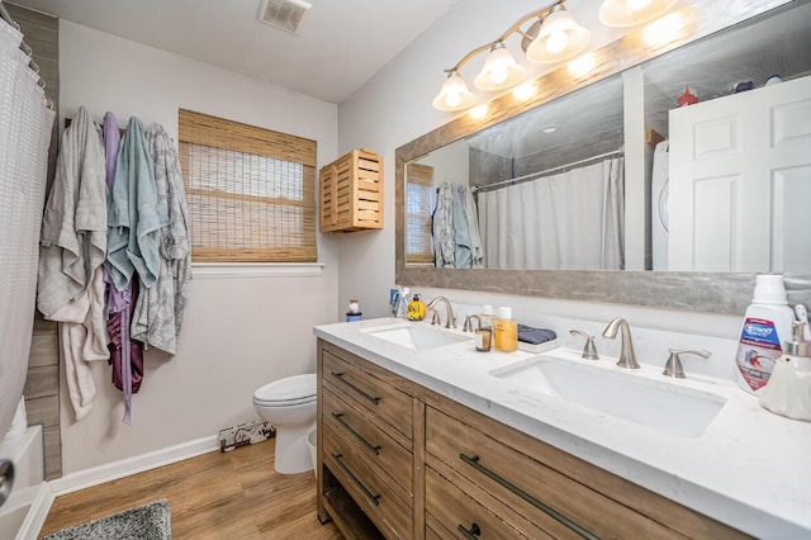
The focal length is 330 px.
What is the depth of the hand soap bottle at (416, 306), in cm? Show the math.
Endpoints: (416, 293), (416, 321)
True size ≈ 14.3 cm
Size in the image = 321 - 293 = 28 px
Distance = focal length * true size / size in the image = 330 * 14.3 / 28 = 168.5 cm
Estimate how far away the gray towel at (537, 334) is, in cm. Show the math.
Endpoints: (517, 331), (556, 338)
True size ≈ 13.5 cm
Size in the image = sqrt((556 - 517)^2 + (338 - 331)^2) = 40 px
Distance = focal length * true size / size in the image = 330 * 13.5 / 40 = 111.4 cm
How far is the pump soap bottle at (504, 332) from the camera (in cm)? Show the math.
Endpoints: (505, 306), (505, 352)
True size ≈ 15.4 cm
Size in the image = 352 - 306 = 46 px
Distance = focal length * true size / size in the image = 330 * 15.4 / 46 = 110.5 cm
